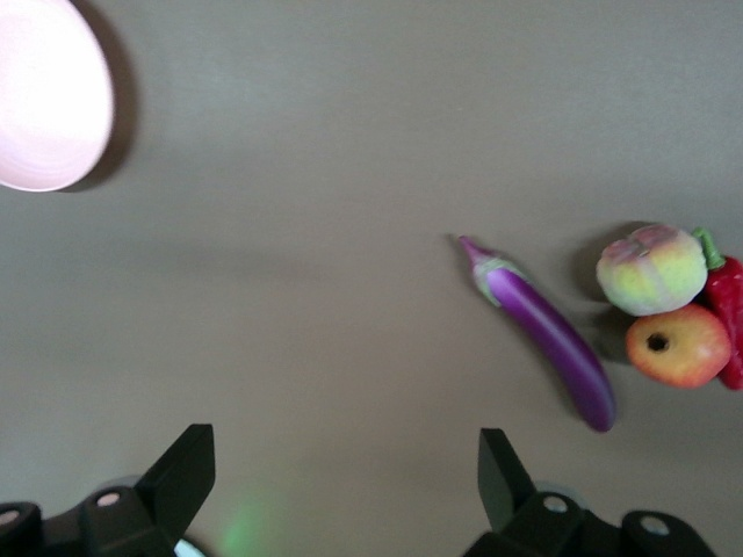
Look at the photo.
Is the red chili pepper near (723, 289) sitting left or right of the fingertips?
right

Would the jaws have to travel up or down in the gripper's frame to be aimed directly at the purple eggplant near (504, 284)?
up

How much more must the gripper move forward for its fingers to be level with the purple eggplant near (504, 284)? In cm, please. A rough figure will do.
~25 centimeters

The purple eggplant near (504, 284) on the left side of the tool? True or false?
false

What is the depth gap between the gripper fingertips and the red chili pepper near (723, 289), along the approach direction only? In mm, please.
~208 millimeters

